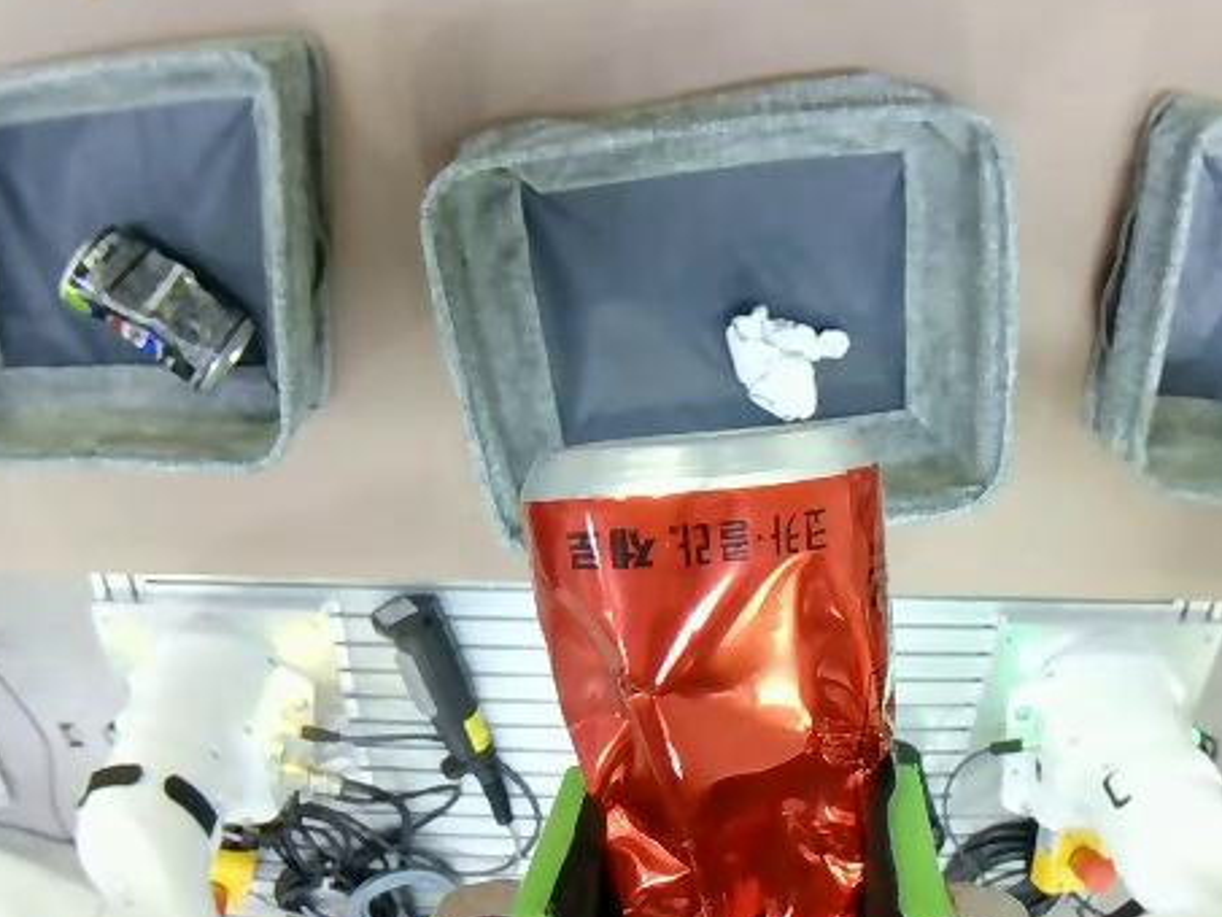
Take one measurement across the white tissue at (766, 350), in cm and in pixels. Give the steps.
True size: about 5.4 cm
Edges: (727, 329), (812, 375)
Size in pixels = sqrt((812 - 727)^2 + (375 - 329)^2) = 97 px
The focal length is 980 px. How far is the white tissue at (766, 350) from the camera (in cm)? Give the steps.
Distance from the camera = focal length * true size / size in pixels = 980 * 5.4 / 97 = 54.6 cm
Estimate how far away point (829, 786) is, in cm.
13.5
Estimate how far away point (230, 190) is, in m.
0.461
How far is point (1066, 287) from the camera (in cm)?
55.5
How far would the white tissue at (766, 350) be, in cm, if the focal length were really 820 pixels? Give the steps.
Distance from the camera = focal length * true size / size in pixels = 820 * 5.4 / 97 = 45.6 cm
